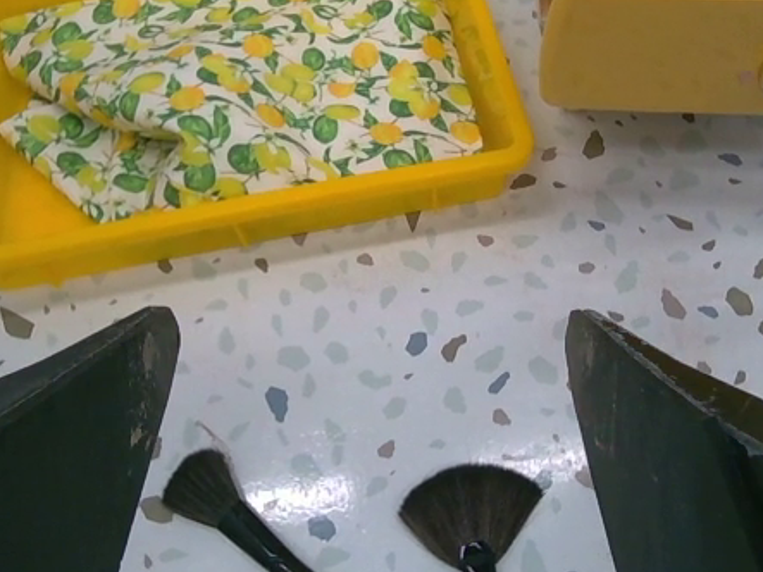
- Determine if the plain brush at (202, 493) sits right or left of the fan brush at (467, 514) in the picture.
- Left.
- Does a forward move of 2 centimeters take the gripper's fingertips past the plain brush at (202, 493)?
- Nope.
